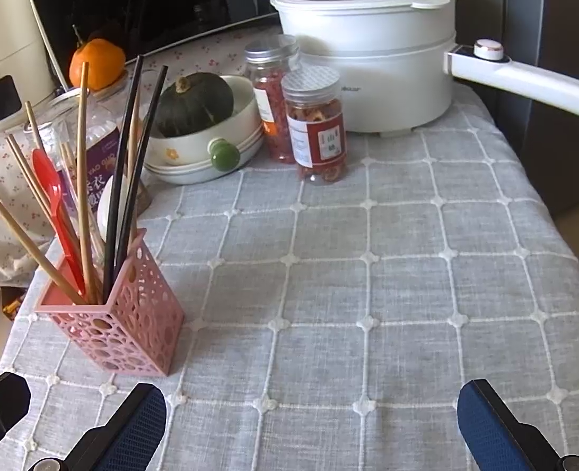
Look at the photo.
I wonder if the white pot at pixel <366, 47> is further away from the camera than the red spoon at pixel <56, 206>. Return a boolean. True
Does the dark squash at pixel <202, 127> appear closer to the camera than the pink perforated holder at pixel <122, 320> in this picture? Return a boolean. False
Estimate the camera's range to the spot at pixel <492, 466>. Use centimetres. 7.5 centimeters
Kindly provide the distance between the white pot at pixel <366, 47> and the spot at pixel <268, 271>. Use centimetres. 26.2 centimeters
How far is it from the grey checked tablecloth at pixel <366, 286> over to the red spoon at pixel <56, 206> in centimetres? 26.2 centimeters
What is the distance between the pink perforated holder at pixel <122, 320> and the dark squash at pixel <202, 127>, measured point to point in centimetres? 26.5 centimeters
